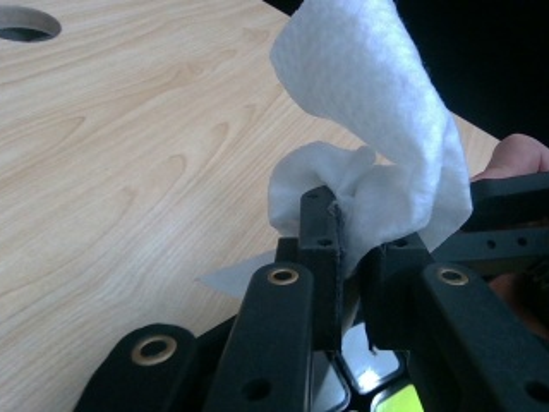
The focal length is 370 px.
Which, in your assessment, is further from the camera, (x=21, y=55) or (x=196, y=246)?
(x=21, y=55)

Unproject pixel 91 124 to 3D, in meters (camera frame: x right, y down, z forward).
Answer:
(-0.114, -0.051, 0.246)

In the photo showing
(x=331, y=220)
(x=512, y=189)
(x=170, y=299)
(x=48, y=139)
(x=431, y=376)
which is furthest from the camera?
(x=48, y=139)

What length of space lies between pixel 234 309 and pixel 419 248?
0.129 m

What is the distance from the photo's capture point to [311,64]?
3.77 inches

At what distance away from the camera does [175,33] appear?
1.126 ft

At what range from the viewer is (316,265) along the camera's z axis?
0.081 meters

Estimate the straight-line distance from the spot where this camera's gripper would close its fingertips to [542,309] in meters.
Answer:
0.106

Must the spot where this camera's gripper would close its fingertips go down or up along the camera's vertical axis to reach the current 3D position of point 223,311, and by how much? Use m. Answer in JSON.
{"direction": "down", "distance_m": 0.045}

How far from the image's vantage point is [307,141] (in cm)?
29.4

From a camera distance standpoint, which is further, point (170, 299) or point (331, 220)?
point (170, 299)

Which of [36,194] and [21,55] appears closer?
[36,194]

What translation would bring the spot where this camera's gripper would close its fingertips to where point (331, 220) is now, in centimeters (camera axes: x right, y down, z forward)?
(-0.7, -0.4, -2.2)

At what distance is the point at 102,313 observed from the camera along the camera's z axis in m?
0.174

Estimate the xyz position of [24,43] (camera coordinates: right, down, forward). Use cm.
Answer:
(-17.4, -11.4, 27.8)

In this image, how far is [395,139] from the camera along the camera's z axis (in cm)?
8.7

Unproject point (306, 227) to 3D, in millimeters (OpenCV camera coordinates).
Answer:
(8, 5, 89)

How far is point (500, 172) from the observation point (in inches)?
5.40

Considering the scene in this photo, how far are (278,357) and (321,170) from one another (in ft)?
0.192

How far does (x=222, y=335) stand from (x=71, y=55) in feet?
0.935

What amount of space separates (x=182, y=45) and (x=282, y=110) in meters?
0.108

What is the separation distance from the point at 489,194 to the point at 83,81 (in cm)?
26.6

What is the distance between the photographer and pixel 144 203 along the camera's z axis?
217 mm

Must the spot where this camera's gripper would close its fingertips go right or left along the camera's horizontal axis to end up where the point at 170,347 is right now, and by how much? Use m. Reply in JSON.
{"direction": "left", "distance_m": 0.037}

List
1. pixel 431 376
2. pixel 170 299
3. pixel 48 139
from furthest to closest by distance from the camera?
pixel 48 139
pixel 170 299
pixel 431 376

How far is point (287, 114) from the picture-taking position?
12.25 inches

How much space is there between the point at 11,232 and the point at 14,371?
0.218 ft
